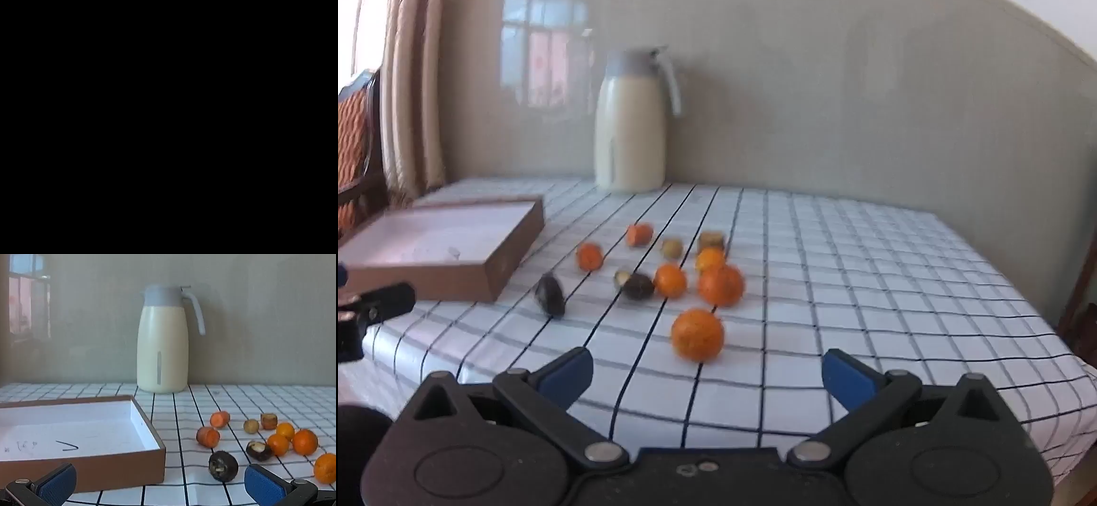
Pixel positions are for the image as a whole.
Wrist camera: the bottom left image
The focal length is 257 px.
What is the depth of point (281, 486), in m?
0.099
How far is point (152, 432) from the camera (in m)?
0.324
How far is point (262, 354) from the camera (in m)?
0.718
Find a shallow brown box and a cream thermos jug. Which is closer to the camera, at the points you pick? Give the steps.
Shallow brown box: pixel (38, 469), depth ≈ 23.8 cm
Cream thermos jug: pixel (162, 345), depth ≈ 59.5 cm
Depths: 23.8 < 59.5
Closer: shallow brown box
